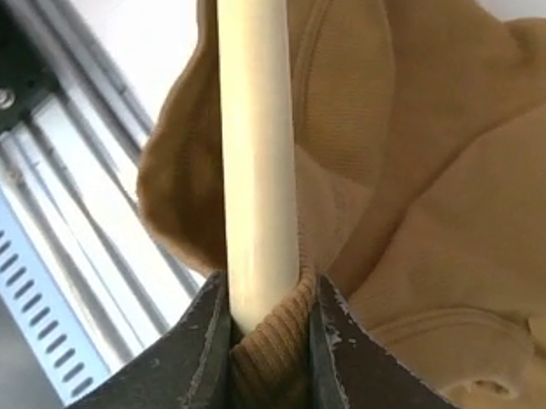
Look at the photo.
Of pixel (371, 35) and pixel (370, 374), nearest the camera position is pixel (370, 374).
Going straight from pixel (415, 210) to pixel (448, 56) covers eight centimetres.
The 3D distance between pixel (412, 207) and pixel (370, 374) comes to twenty-four centimetres.
